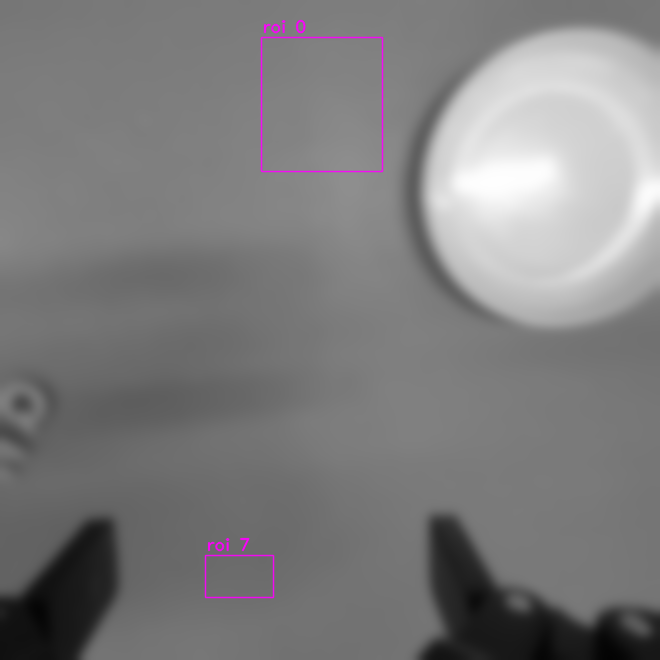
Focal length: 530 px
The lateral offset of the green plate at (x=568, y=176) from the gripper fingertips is 0.20 m to the right.
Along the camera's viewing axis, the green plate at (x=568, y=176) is 0.38 m out.
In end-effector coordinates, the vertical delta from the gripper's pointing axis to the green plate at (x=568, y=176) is 0.15 m up.
